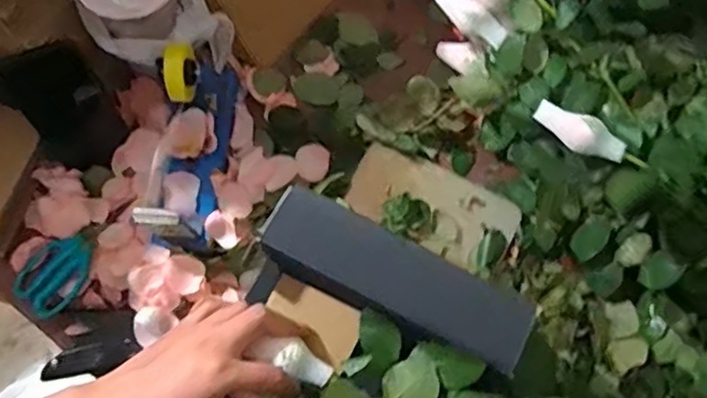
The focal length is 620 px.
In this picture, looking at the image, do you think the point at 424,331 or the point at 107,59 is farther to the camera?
the point at 107,59

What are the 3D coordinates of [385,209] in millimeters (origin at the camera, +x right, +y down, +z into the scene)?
(33, 11, 653)

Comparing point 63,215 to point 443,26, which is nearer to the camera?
point 63,215

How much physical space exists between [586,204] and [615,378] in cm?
17.5

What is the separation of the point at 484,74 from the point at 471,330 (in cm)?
29.6

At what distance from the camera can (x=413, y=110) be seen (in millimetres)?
690

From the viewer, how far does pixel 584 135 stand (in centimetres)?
59.1

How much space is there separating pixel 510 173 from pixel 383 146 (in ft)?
0.478

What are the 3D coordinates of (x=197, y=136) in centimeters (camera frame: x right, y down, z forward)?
(-16.2, -6.6, 65.2)

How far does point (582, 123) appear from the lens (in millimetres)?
593

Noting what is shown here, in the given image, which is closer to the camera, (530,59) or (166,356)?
(166,356)

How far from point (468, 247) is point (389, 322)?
18.1 centimetres

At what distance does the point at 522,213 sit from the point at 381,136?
0.567ft

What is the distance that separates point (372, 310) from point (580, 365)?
0.786 ft

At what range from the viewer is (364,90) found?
0.718 metres

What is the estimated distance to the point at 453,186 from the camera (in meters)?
0.665

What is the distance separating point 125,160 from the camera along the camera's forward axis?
0.679 m

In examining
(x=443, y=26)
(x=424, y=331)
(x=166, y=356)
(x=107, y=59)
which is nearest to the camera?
(x=166, y=356)

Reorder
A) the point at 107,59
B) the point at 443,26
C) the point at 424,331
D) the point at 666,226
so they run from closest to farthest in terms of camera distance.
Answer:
the point at 424,331 → the point at 666,226 → the point at 107,59 → the point at 443,26

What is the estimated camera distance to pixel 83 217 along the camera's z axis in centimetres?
67.1

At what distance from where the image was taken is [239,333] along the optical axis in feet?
1.484

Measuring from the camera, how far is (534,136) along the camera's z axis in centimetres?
66.3

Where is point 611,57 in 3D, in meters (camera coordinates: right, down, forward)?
(0.250, -0.138, 0.608)
